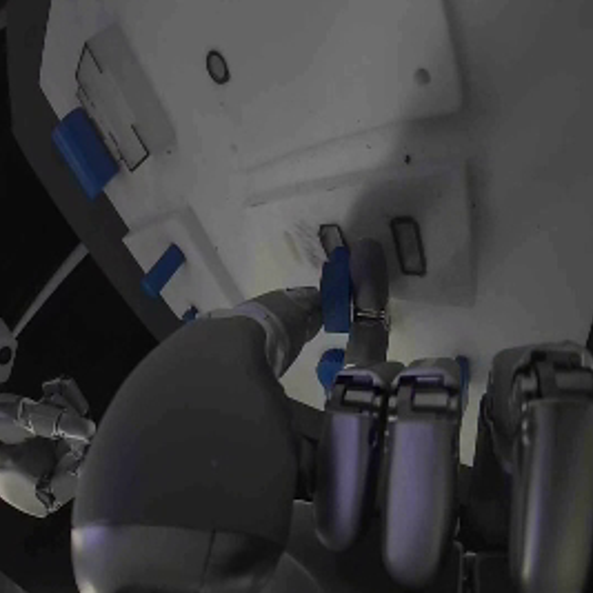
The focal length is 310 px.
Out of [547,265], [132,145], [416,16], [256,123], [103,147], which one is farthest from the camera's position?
[103,147]

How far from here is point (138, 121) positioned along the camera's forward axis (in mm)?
142

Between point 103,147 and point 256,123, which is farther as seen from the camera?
point 103,147

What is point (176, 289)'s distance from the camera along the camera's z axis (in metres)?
0.271

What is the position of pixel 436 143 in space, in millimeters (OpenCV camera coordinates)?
(47, -42, 91)

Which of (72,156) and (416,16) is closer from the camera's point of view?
(416,16)

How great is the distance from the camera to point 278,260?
164 mm

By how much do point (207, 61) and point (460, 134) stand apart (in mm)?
100

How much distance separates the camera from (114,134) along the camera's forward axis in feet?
0.538

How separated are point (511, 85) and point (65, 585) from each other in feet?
5.780

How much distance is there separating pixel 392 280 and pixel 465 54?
78 mm

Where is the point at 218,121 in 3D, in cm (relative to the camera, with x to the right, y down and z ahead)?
(-3.5, -6.4, 12.7)

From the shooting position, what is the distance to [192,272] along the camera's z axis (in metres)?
0.227

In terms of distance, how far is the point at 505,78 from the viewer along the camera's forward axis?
67mm

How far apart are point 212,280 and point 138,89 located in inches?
4.56

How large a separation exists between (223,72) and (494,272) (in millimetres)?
126

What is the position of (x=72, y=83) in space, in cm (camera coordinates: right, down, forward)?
(-17.6, -13.9, 17.9)

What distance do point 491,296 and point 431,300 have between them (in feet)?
0.086

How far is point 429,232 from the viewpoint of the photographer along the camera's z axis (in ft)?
0.338

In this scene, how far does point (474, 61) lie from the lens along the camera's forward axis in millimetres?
69

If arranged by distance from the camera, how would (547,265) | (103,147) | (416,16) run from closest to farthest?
(416,16), (547,265), (103,147)

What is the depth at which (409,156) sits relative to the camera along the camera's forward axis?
0.325ft

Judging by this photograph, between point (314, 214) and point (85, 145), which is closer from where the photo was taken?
point (314, 214)
